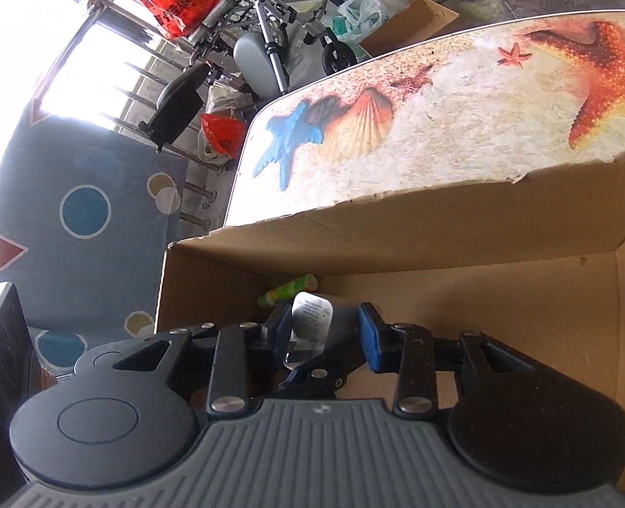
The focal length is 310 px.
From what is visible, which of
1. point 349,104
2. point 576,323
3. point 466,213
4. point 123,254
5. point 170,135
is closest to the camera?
point 466,213

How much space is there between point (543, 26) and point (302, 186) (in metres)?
0.299

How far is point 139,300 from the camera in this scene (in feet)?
3.903

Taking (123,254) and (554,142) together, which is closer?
(554,142)

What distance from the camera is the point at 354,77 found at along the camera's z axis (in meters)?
0.326

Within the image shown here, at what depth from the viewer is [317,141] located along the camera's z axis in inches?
13.27

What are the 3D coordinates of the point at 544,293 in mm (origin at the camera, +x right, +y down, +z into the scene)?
(141, 26, 158)

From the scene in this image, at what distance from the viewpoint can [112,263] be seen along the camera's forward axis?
3.640 ft

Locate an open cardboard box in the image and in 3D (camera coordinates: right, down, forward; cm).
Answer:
(403,228), at (4.2, -1.2, 14.4)

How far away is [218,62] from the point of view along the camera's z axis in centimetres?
116.7

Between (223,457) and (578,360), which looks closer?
(223,457)

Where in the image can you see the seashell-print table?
[466, 125]

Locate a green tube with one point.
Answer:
(288, 290)

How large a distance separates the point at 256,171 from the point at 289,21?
76.7cm

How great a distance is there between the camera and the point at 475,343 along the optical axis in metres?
0.079

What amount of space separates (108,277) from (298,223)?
4.069 ft

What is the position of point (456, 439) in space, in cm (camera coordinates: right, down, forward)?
(2.5, 3.4, 4.6)

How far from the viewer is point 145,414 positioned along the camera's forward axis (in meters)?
0.051

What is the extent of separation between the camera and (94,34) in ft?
3.288

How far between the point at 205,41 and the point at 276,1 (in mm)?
406
